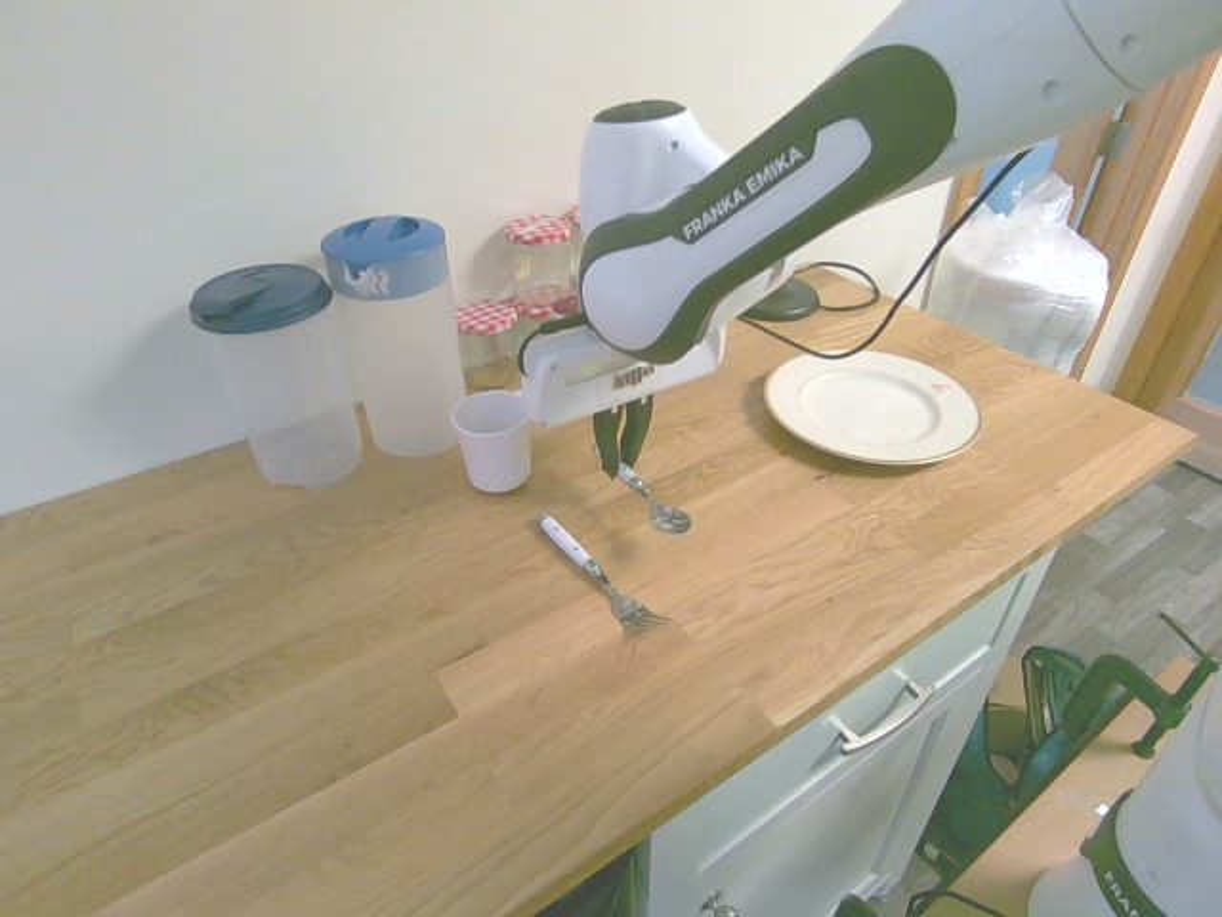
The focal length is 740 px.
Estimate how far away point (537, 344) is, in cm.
61.4
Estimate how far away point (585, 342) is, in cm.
62.7
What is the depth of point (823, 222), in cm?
38.7
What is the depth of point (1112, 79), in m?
0.33
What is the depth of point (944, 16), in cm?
33.9
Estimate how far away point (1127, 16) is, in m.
0.30
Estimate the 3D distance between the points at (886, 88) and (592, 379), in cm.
35.2
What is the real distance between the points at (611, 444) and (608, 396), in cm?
6.7
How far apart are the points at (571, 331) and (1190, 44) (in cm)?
42.0
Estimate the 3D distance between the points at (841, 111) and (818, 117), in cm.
1.1
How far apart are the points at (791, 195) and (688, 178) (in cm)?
15.6
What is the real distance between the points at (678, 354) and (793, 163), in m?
0.14
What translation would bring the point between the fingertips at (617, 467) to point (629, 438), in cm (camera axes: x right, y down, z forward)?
1.1, -2.9, -3.0
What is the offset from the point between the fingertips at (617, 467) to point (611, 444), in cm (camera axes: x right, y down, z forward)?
-0.6, -2.3, -4.2
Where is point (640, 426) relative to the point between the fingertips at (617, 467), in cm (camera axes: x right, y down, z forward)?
2.2, -4.0, -3.6
